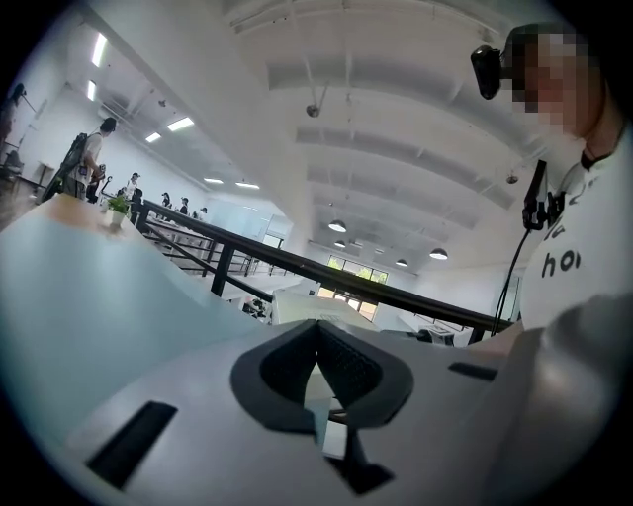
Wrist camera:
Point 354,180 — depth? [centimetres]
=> Around 396.8 centimetres.
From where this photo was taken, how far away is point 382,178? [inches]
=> 138.8 inches from the camera.
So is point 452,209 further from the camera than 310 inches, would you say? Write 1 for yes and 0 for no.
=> 0
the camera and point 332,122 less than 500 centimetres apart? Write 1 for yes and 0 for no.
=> 1
